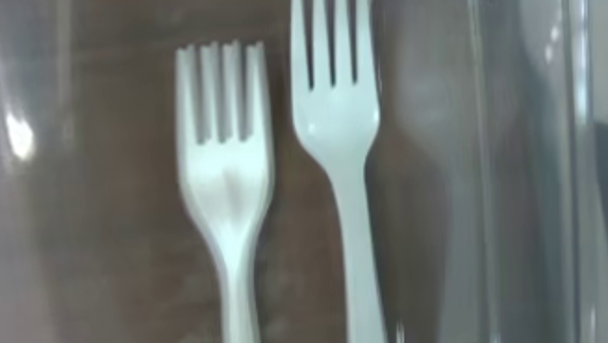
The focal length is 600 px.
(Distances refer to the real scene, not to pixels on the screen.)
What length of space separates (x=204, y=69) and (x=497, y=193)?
4.14 inches

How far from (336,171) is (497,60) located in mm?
64

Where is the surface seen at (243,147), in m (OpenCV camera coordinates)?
(-0.018, -0.007, 0.188)

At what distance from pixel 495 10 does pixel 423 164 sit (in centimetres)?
5.5

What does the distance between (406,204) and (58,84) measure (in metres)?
0.114

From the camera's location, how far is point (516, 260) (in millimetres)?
208

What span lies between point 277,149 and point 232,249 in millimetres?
35

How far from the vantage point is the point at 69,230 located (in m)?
0.185

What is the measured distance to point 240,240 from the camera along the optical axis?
192 millimetres

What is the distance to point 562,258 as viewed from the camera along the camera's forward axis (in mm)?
211

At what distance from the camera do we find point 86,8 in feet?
0.572

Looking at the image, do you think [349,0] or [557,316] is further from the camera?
[557,316]

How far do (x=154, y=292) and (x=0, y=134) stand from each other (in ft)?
0.214

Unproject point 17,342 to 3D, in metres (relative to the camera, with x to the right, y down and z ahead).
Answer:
(-0.088, 0.053, 0.189)

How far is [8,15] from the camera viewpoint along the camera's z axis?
172 millimetres

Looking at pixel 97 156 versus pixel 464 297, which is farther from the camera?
pixel 464 297

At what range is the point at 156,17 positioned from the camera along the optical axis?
177 millimetres

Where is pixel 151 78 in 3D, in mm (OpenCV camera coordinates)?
(-45, -28, 180)

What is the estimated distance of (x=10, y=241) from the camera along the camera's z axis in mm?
183

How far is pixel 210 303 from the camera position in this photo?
0.195 m
